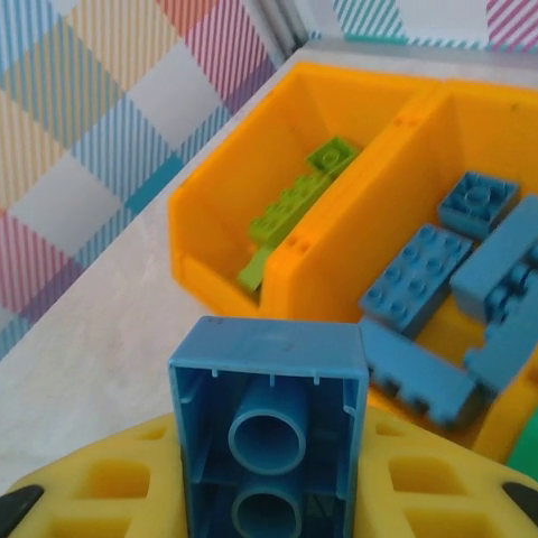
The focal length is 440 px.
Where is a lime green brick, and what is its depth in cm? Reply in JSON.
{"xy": [271, 229], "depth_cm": 30.0}
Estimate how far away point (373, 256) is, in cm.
24.5
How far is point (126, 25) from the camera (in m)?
0.441
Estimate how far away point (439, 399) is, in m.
0.192
